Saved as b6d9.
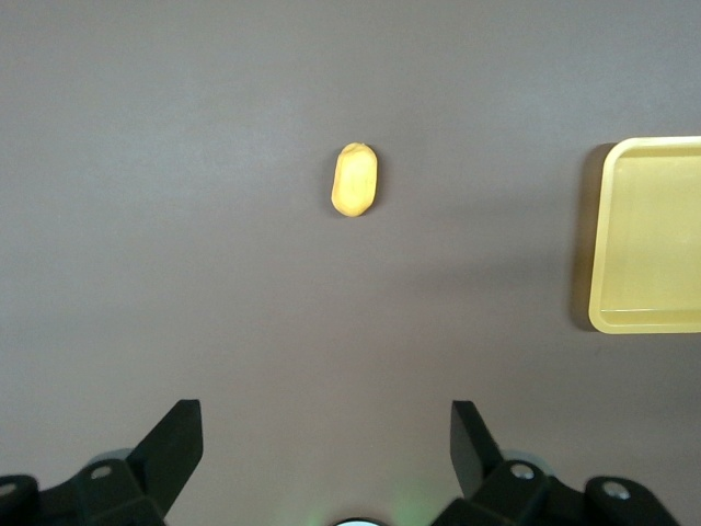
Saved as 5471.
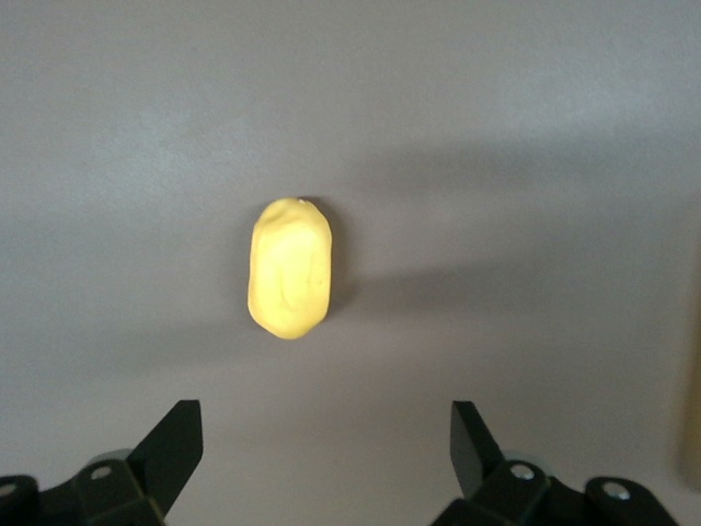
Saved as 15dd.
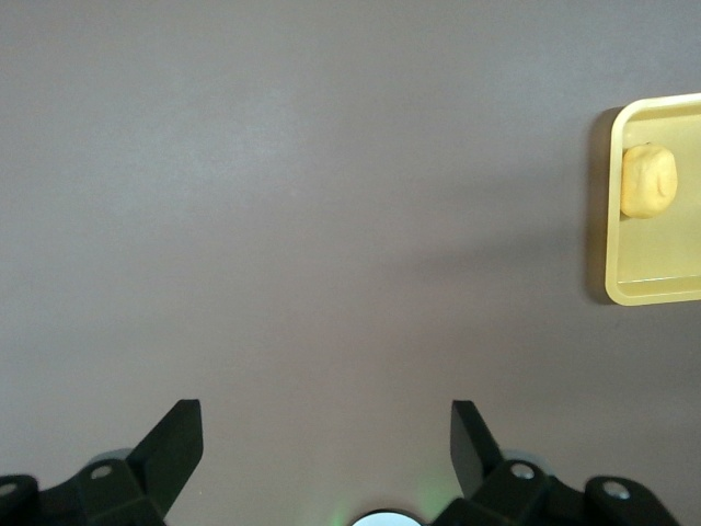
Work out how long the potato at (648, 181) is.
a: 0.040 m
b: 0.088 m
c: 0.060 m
b
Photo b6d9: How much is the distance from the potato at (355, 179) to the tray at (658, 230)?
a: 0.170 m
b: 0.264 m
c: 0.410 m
c
